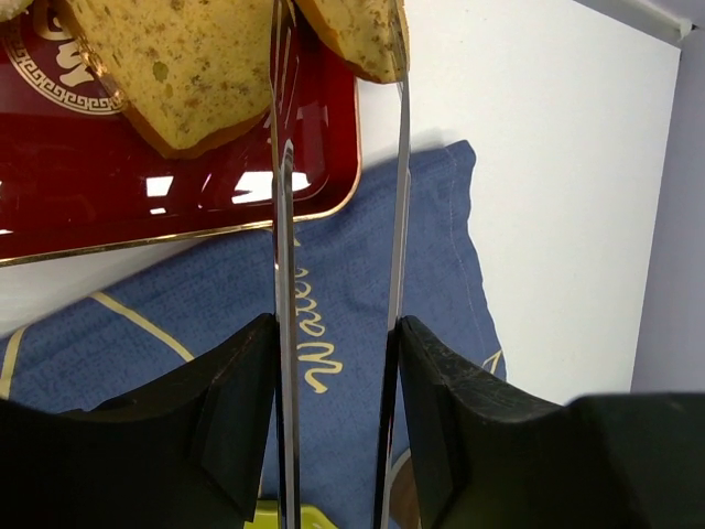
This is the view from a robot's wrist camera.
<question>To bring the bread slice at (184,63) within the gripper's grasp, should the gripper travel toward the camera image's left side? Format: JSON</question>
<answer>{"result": "yes"}</answer>
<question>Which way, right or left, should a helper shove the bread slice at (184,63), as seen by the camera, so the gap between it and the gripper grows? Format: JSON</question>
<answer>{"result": "left"}</answer>
